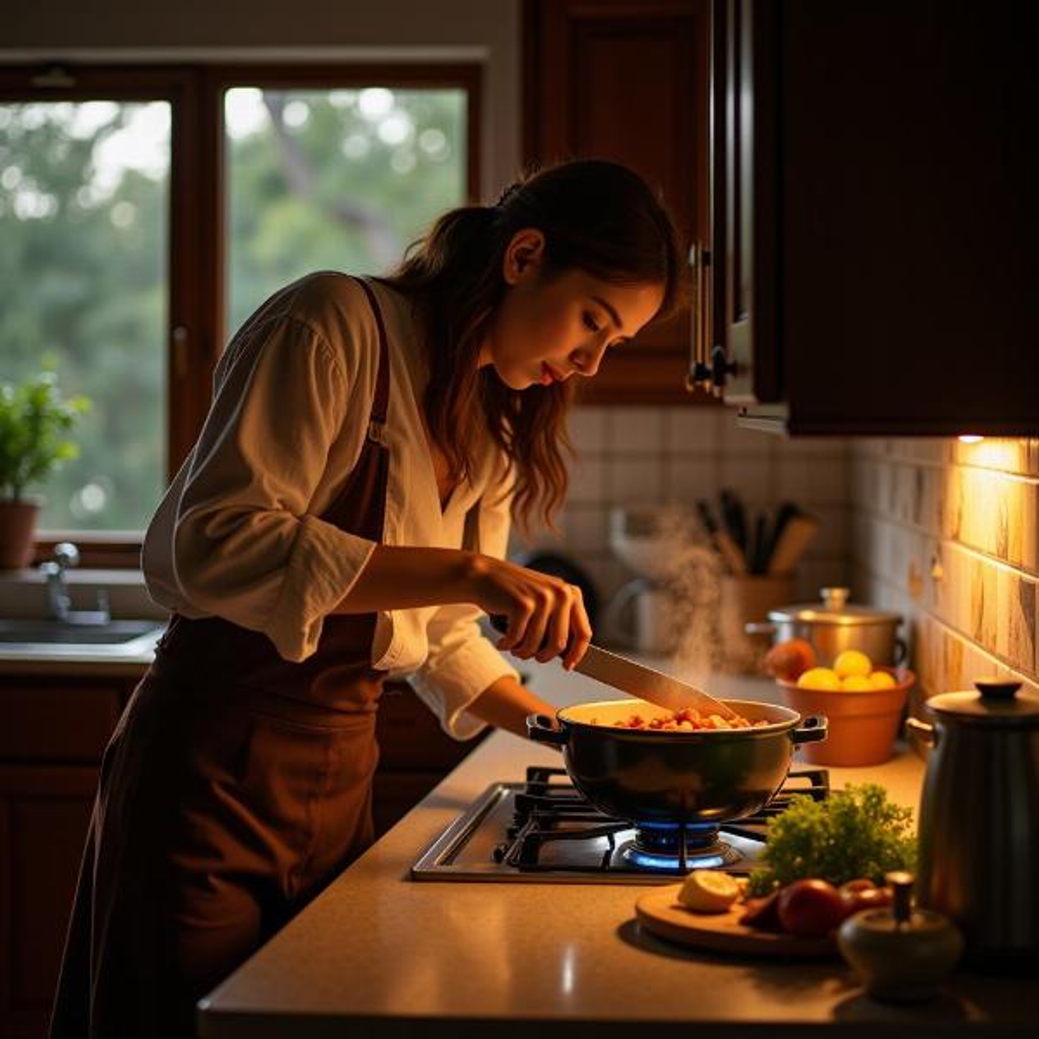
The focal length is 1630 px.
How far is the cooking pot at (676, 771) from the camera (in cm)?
160.4
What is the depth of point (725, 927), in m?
1.343
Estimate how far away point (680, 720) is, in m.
1.725
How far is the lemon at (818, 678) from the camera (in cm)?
229.1
